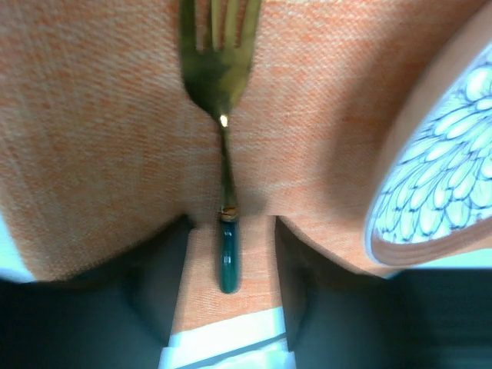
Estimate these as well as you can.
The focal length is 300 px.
Which way must you shift to be aligned with the placemat at column 116, row 116: left or right? Reply in plain English.
=> To line up with the placemat at column 116, row 116, the gripper must shift left.
the dark green handle at column 229, row 257 less than 50 mm from the end effector fingertips
=> Yes.
what's the side-to-side gap from the fingers to the plate at column 438, row 184
[mm] Reply in plain English.
=> Centering the tool tip on the plate at column 438, row 184 calls for a sideways translation of 132 mm to the right.
remaining gripper advance to the plate at column 438, row 184 in mm? Reply in plain English.
=> For the fingertips to be even with the plate at column 438, row 184, the arm must advance 41 mm.
